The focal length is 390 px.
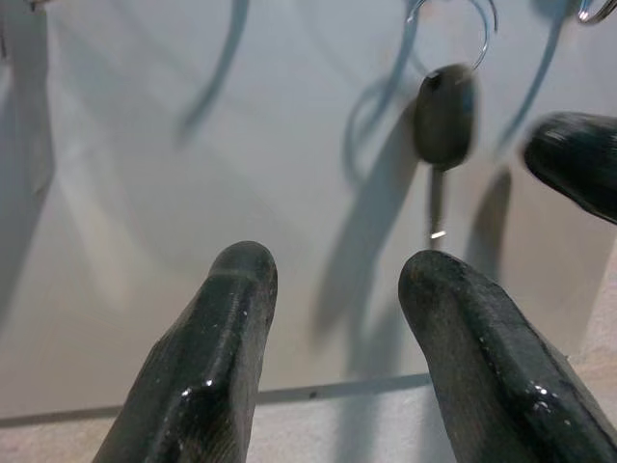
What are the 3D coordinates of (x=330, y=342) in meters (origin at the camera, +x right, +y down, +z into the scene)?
(0.007, 0.046, 0.164)

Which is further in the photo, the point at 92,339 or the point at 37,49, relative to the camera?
the point at 92,339

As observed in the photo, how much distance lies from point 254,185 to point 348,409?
0.378 feet

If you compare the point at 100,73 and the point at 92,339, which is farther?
the point at 92,339

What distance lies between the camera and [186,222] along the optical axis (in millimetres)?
133

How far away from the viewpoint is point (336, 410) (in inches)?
7.09

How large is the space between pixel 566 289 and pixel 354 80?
0.14 m

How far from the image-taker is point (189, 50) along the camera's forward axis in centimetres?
11.7

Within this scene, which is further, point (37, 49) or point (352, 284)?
point (352, 284)

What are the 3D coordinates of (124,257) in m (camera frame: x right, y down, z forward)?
(-0.064, 0.008, 0.132)

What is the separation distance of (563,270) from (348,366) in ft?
0.36

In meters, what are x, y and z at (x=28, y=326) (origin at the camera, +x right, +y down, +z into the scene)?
(-0.098, 0.032, 0.132)

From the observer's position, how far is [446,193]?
0.15m

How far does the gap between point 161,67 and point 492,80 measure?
0.378 ft

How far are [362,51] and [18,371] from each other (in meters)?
0.16

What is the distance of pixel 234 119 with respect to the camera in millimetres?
126

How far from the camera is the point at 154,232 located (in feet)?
0.43

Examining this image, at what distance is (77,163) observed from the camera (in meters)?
0.12

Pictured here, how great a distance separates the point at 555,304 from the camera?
0.19 metres

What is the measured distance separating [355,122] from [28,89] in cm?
10.0

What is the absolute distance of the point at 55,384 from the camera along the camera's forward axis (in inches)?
5.59
